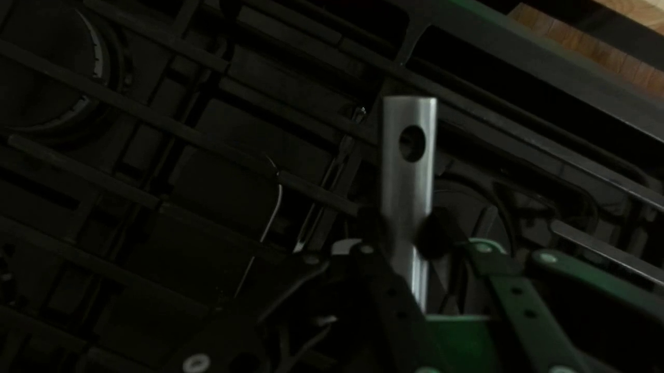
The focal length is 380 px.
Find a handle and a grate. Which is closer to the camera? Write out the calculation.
Handle: pixel (409, 171), depth ≈ 16.2 cm
Grate: pixel (125, 105), depth ≈ 25.2 cm
Compare the depths: 16.2 < 25.2
Closer to the camera: handle
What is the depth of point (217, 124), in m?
0.308
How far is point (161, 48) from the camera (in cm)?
26.0
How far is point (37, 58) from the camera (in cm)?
24.8
